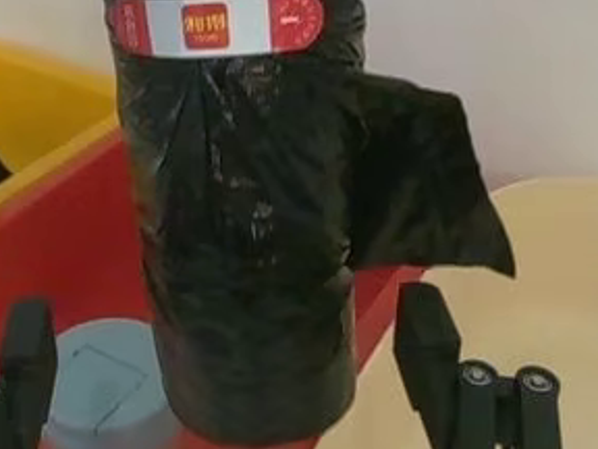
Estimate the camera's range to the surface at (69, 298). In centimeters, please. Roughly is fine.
41 centimeters, roughly.

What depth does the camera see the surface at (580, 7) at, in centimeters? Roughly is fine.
35 centimeters or so.

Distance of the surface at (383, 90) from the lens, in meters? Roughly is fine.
The surface at (383, 90) sits about 0.15 meters away.

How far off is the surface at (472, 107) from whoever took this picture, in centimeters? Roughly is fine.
Its depth is about 40 centimeters.

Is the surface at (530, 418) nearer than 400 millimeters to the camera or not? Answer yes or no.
yes

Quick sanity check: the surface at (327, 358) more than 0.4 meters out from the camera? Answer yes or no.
no

